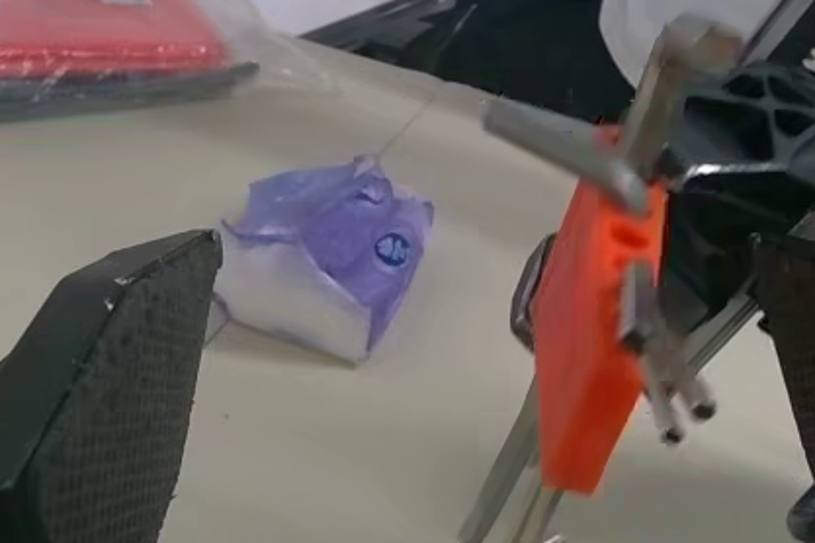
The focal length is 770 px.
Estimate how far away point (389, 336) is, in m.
0.401
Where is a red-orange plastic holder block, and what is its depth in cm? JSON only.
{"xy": [587, 374], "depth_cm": 8.7}
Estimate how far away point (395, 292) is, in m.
0.397
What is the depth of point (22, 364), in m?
0.065
